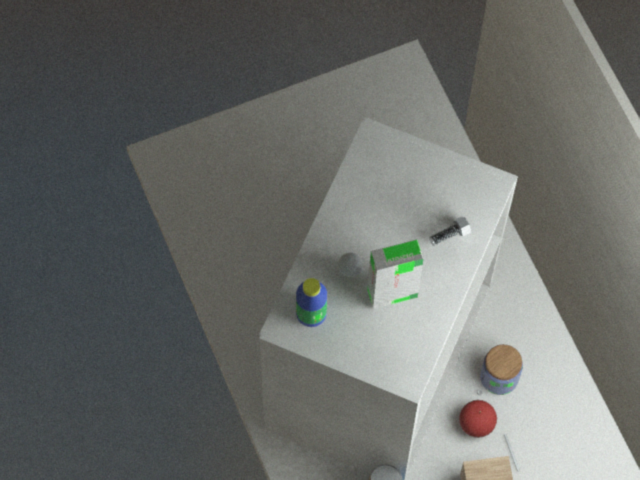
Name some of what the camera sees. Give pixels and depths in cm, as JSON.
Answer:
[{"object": "bottle", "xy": [311, 303], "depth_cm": 317.3}, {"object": "box", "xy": [394, 274], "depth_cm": 315.3}]

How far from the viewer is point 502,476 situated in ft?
11.808

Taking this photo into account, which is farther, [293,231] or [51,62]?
[51,62]

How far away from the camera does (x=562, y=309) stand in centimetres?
441.8

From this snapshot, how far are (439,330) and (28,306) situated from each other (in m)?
1.864

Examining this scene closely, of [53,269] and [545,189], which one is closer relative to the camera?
[545,189]

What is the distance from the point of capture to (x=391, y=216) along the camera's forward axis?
3351 millimetres

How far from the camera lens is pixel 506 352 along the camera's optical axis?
3.688 m

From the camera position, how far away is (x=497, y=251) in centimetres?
367.1

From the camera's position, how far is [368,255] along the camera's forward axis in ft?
10.888

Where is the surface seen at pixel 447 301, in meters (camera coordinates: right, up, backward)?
(0.229, -0.111, -3.283)

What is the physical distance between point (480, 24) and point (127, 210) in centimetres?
114.5

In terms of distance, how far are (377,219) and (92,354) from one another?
1637 mm

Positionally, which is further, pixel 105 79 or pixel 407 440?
pixel 105 79

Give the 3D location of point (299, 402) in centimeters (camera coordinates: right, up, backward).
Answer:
(-3.9, -30.9, -347.4)

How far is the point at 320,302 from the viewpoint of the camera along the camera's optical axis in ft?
10.428

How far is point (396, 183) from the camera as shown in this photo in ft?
11.086

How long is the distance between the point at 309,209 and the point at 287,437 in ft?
1.697
